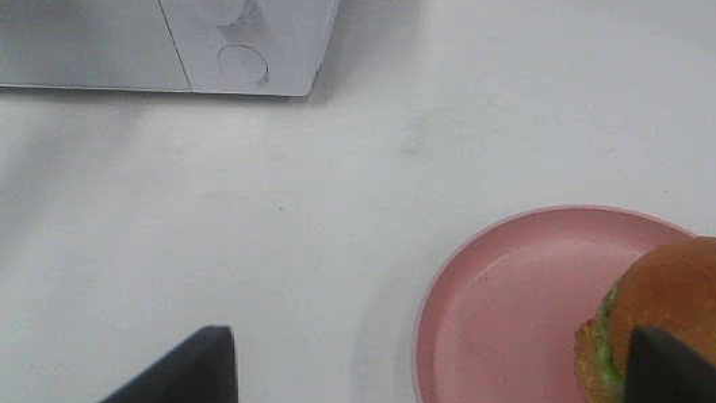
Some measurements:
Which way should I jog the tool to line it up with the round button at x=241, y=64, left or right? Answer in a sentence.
Measured against the claw, the round button at x=241, y=64 lies left.
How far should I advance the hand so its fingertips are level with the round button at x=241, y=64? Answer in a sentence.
The fingertips would draw level with the round button at x=241, y=64 after a forward move of 40.7 cm.
